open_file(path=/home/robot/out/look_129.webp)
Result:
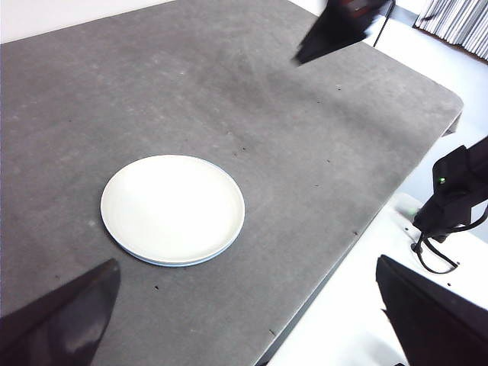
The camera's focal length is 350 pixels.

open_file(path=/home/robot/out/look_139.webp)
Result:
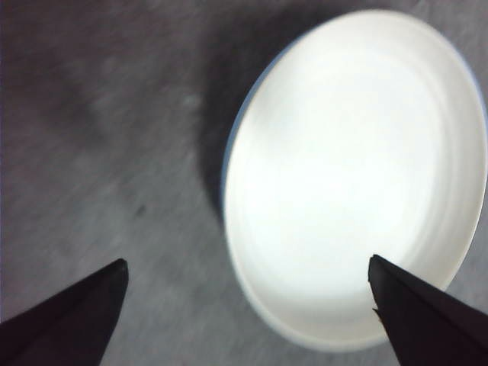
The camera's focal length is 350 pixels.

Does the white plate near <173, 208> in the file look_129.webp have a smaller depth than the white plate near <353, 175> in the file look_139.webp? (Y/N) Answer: N
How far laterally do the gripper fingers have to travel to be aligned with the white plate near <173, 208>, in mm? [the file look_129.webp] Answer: 119 millimetres left
